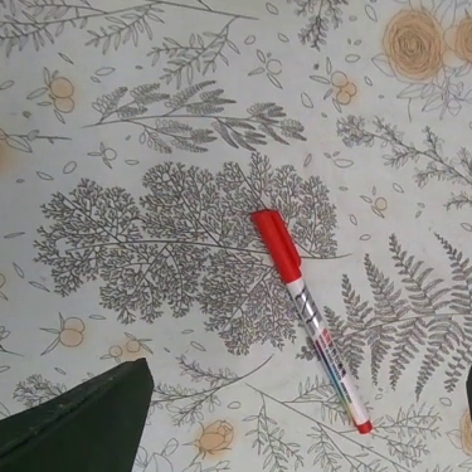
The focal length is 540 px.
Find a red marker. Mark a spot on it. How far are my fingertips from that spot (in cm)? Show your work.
Where the fingertips would meet: pixel (306, 373), depth ≈ 14.9 cm
Red marker: pixel (269, 223), depth ≈ 28.5 cm
Ahead = object depth - fingertip depth = 28.5 - 14.9 = 13.6 cm
Right of the fingertips ≈ -2.1 cm
Down from the fingertips ≈ -6.2 cm
Straight-line distance = sqrt(ahead^2 + right^2 + down^2) = sqrt(13.6^2 + (-2.1)^2 + (-6.2)^2) = 15.1 cm
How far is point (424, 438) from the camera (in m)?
0.337
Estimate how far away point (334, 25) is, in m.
0.294
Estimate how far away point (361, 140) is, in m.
0.305
